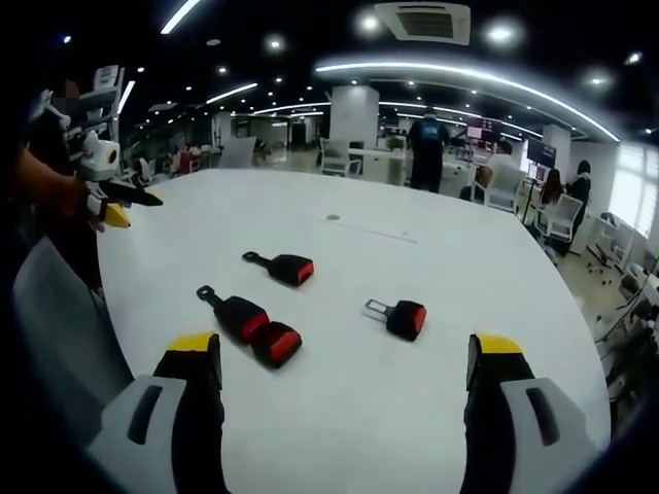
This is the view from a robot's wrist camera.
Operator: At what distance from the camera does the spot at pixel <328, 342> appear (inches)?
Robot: Estimated at 10.2 inches.
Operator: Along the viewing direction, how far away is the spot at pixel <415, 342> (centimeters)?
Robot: I'd say 25.7 centimeters.
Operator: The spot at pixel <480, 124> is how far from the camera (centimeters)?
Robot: Looks like 254.7 centimeters.
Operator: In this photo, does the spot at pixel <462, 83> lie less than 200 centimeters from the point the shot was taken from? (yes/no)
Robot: No
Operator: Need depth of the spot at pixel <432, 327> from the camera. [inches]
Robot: The camera is 10.9 inches from the spot at pixel <432, 327>.
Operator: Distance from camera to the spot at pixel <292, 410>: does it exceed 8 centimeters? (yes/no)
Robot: Yes
